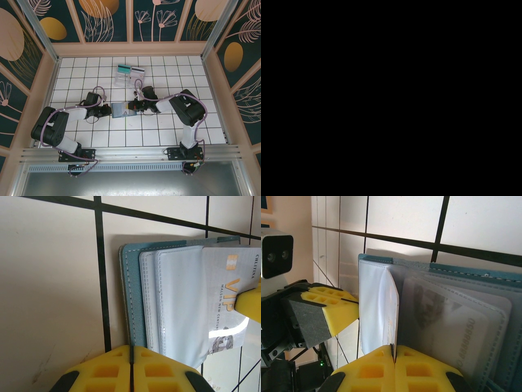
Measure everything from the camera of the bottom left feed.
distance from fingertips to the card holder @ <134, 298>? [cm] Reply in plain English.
About 3.3 centimeters straight-line.
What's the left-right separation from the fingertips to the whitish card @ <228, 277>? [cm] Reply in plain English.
It comes to 7.4 centimeters right.
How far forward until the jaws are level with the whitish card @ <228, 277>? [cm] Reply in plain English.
4.8 centimeters from the fingertips.
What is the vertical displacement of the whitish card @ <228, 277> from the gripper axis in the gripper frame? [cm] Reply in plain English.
Just 3.0 centimeters up.
